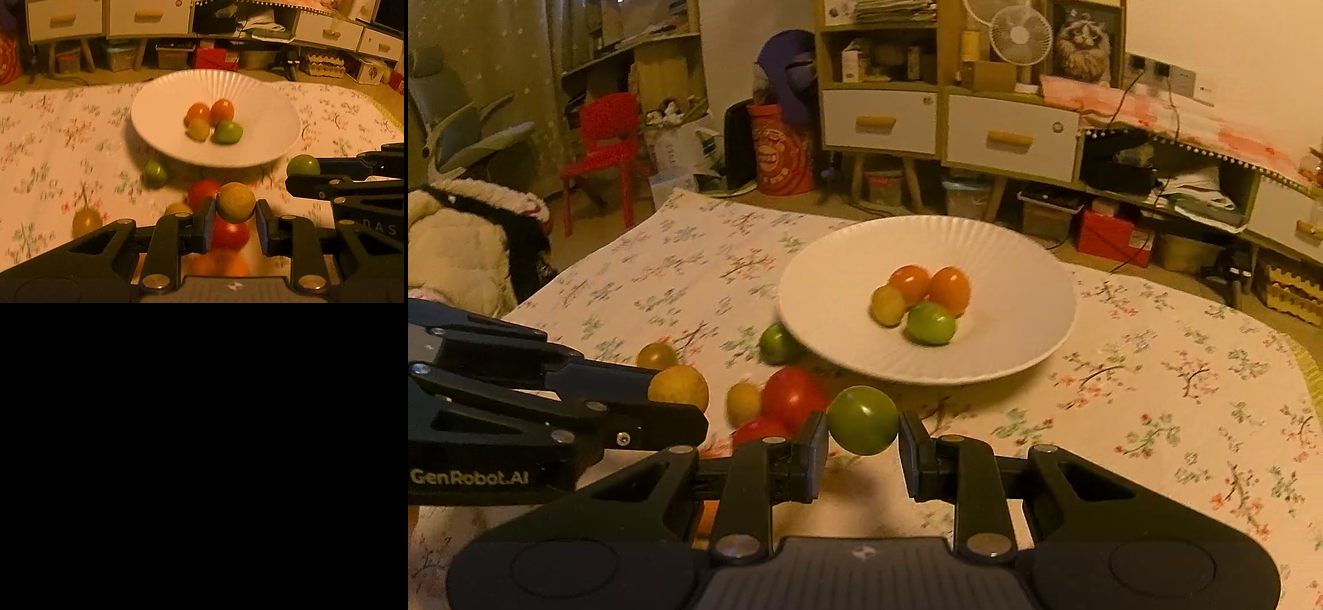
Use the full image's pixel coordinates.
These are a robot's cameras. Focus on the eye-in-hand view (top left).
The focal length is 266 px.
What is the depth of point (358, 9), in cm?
128.3
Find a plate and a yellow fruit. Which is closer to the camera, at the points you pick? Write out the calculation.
Plate: at (278, 145), depth ≈ 29.7 cm
Yellow fruit: at (235, 202), depth ≈ 14.4 cm
Depths: 14.4 < 29.7
Answer: yellow fruit
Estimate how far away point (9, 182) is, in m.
0.215
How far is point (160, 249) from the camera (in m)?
0.076
